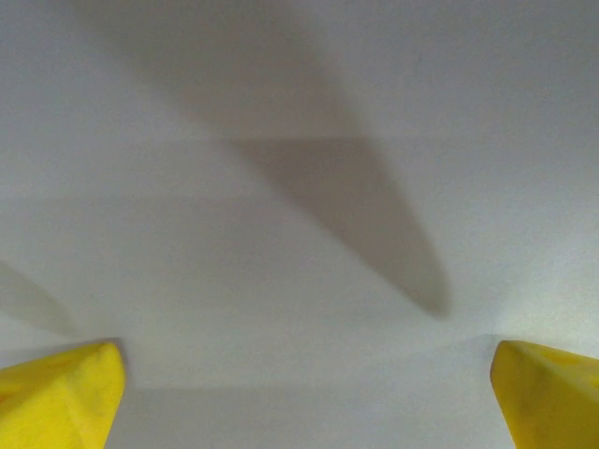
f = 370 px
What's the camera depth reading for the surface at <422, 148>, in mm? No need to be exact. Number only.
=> 75
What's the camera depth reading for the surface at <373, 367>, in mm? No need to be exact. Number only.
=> 101
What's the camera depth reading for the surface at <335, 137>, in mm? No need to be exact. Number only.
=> 74
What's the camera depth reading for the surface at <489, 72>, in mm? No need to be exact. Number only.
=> 69
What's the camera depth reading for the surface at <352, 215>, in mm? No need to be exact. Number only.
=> 81
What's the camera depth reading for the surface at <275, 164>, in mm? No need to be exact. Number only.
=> 76
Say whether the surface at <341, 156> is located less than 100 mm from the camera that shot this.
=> Yes
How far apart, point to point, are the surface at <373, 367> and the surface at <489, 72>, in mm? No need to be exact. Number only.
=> 77
